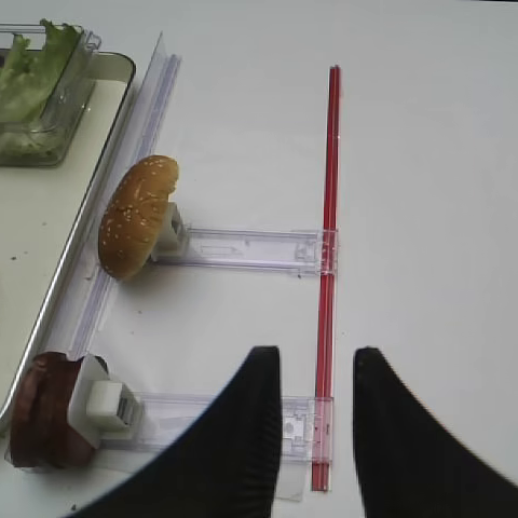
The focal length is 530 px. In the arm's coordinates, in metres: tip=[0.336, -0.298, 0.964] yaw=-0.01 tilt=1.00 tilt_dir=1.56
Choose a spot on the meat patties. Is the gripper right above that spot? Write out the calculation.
Meat patties: at (42, 424)
Spot straight below the gripper: below the picture
Gap right in the picture ≈ -0.142 m
Gap up in the picture ≈ 0.041 m
Picture right, in the arm's axes = (cos(yaw), sin(yaw)) = (cos(-0.01), sin(-0.01)) = (1.000, -0.010)
Picture up, in the arm's axes = (-sin(yaw), cos(yaw)) = (0.010, 1.000)
Move = gap right · picture right + gap up · picture up = -0.142 · (1.000, -0.010) + 0.041 · (0.010, 1.000) = (-0.142, 0.042) m
Goal = tip + move = (0.336, -0.298) + (-0.142, 0.042) = (0.194, -0.256) m
Distance to move = √((-0.142)² + 0.042²) = 0.148 m
Lined up (within 0.02 m)? 0.148 ≥ 0.02, so no
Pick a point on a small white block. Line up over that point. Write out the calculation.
Small white block: at (101, 401)
Spot straight below the gripper: below the picture
Gap right in the picture ≈ -0.118 m
Gap up in the picture ≈ 0.055 m
Picture right, in the arm's axes = (cos(yaw), sin(yaw)) = (cos(-0.01), sin(-0.01)) = (1.000, -0.010)
Picture up, in the arm's axes = (-sin(yaw), cos(yaw)) = (0.010, 1.000)
Move = gap right · picture right + gap up · picture up = -0.118 · (1.000, -0.010) + 0.055 · (0.010, 1.000) = (-0.117, 0.056) m
Goal = tip + move = (0.336, -0.298) + (-0.117, 0.056) = (0.219, -0.242) m
Distance to move = √((-0.117)² + 0.056²) = 0.130 m
Lined up before moving (within 0.02 m)? 0.130 ≥ 0.02, so no
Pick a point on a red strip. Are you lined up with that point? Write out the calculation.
Red strip: at (330, 216)
Spot straight below the gripper: below the picture
Gap right in the picture ≈ 0.011 m
Gap up in the picture ≈ 0.222 m
Picture right, in the arm's axes = (cos(yaw), sin(yaw)) = (cos(-0.01), sin(-0.01)) = (1.000, -0.010)
Picture up, in the arm's axes = (-sin(yaw), cos(yaw)) = (0.010, 1.000)
Move = gap right · picture right + gap up · picture up = 0.011 · (1.000, -0.010) + 0.222 · (0.010, 1.000) = (0.013, 0.222) m
Goal = tip + move = (0.336, -0.298) + (0.013, 0.222) = (0.349, -0.076) m
Distance to move = √(0.013² + 0.222²) = 0.222 m
Lined up (within 0.02 m)? 0.222 ≥ 0.02, so no
